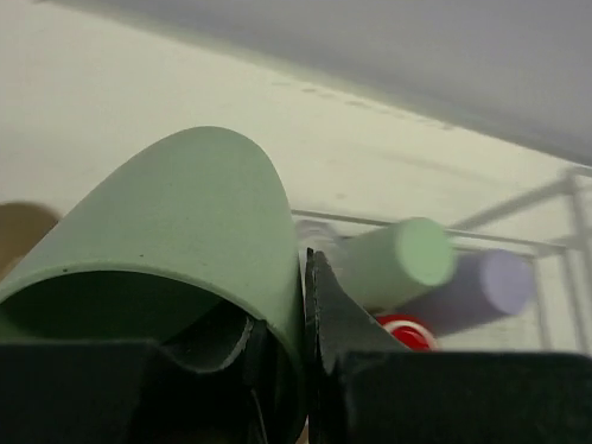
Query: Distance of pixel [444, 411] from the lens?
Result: approximately 3.3cm
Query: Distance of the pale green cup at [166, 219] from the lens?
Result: approximately 11.4cm
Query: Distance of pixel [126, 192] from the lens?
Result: approximately 12.6cm
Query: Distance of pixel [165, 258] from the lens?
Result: approximately 10.0cm
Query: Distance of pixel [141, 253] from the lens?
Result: approximately 9.9cm
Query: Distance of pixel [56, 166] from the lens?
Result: approximately 46.5cm
